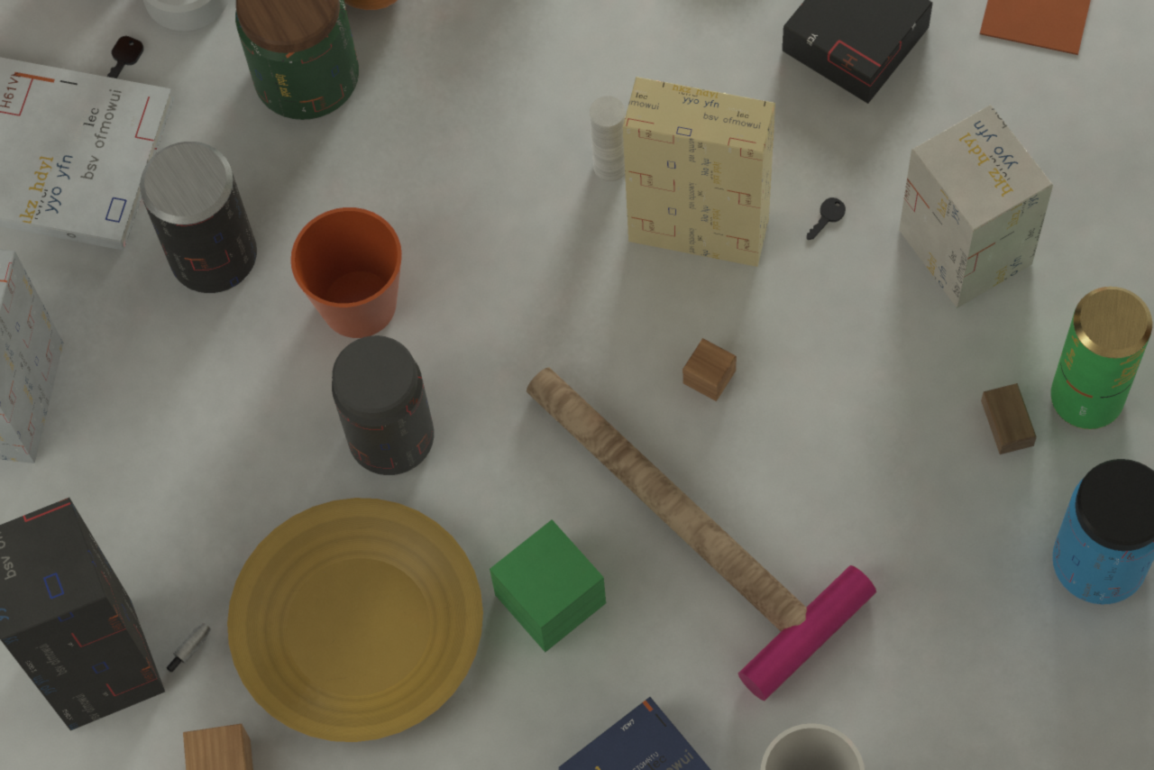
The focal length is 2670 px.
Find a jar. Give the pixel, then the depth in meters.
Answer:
[382,405], 1.813 meters

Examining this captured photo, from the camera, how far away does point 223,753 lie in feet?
5.908

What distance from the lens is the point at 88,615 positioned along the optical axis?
168.8 cm

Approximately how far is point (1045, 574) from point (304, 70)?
0.649 m

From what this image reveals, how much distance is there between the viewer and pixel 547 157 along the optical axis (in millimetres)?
2017

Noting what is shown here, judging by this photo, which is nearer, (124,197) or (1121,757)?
(1121,757)

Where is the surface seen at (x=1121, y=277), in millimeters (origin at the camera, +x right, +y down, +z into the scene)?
(399, -79, 1958)

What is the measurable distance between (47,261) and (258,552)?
0.299m

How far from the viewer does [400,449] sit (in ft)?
6.150

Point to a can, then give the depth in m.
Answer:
(1101, 357), 1.795 m

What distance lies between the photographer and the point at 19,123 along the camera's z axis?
203.1cm

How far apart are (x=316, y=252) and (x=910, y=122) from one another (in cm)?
45.9

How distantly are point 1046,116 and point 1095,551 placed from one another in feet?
1.301

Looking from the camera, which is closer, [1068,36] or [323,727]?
[323,727]

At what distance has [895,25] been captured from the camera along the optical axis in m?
2.006

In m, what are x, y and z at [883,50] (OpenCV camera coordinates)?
(0.229, -0.251, 1.998)

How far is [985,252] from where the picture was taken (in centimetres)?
188.8

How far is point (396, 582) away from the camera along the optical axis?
1882 millimetres
